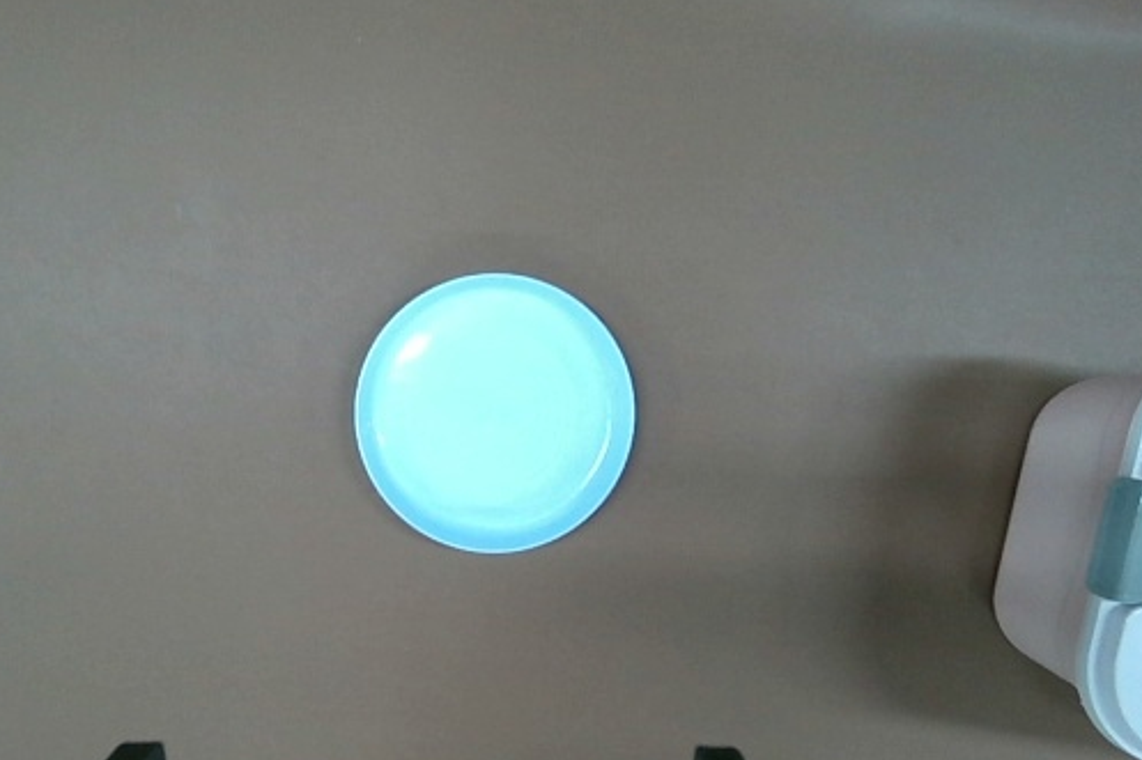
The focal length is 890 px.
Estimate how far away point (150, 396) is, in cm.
60.9
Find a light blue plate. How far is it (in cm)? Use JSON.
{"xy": [495, 398], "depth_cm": 60.5}
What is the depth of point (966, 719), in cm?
63.0
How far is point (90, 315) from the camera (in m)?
0.603
